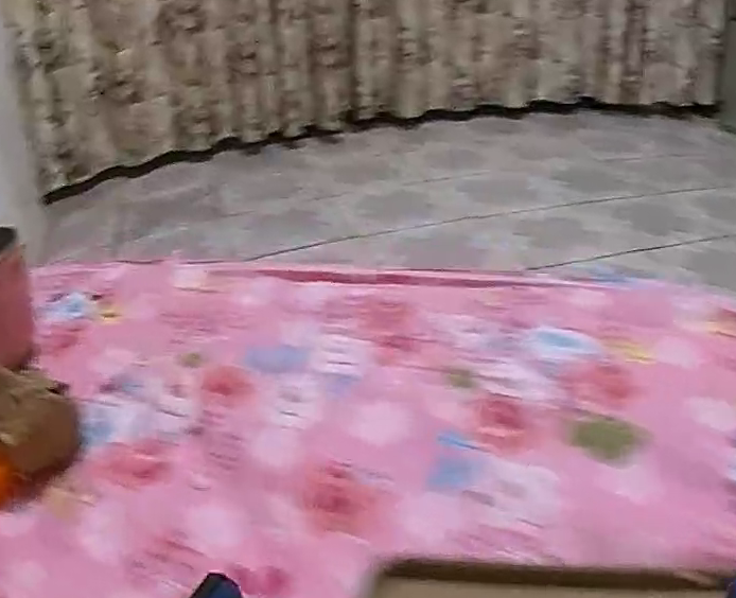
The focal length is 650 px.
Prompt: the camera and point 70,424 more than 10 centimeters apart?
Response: yes

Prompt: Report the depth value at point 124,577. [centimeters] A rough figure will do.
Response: About 22 centimeters from the camera.

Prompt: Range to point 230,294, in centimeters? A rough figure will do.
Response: About 39 centimeters from the camera.

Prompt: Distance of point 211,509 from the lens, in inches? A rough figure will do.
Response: About 10 inches from the camera.

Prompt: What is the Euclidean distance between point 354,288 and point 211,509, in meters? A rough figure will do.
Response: Best guess: 0.17 meters.

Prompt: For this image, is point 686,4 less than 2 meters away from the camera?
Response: no

